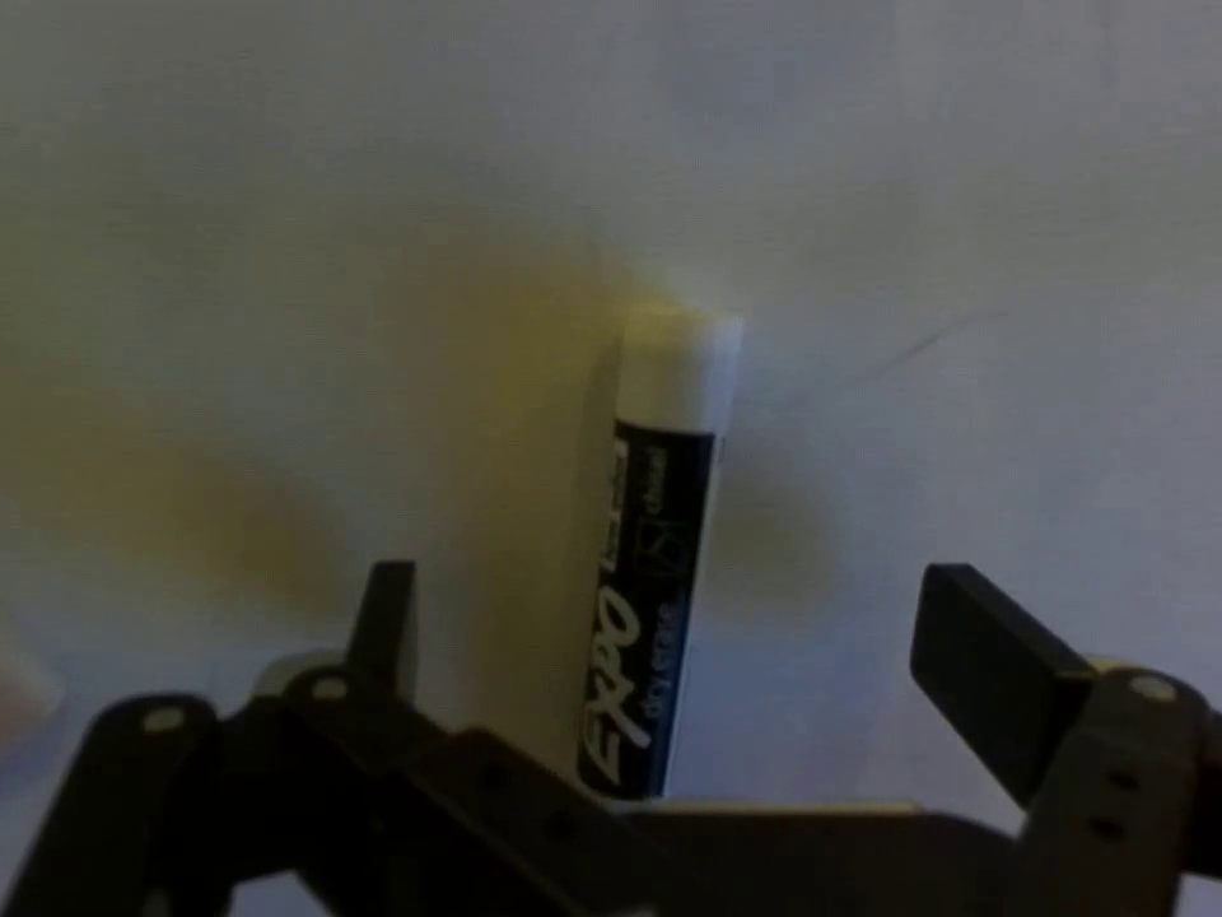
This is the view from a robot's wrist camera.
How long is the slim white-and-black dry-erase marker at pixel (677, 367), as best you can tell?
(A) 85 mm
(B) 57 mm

(A) 85 mm

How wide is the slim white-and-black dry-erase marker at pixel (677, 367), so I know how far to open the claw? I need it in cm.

1.5 cm.

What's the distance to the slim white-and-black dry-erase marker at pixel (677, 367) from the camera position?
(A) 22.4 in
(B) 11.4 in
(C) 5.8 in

(C) 5.8 in

